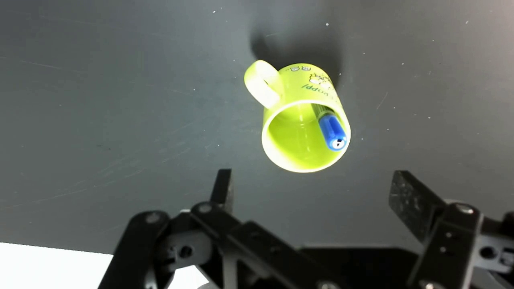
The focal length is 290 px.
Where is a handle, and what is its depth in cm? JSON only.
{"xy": [261, 74], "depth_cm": 28.8}
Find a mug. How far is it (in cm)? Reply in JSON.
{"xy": [293, 88], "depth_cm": 28.8}
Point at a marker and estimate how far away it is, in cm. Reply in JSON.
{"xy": [331, 127], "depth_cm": 25.0}
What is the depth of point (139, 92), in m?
0.372
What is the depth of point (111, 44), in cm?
33.7
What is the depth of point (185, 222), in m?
0.112
